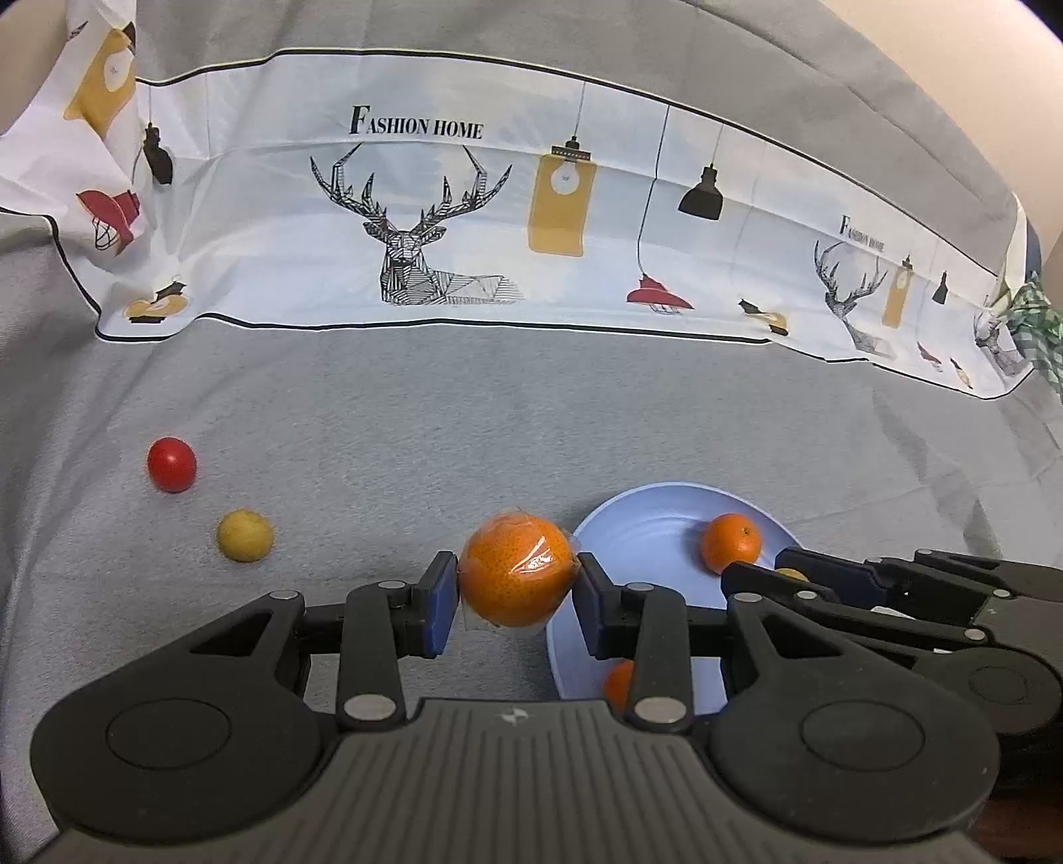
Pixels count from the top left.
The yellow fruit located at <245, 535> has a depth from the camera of 22.0 centimeters.
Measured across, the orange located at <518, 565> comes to 3.4 centimeters.
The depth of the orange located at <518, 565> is 14.2 centimeters.
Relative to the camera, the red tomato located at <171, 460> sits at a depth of 22.6 centimeters.
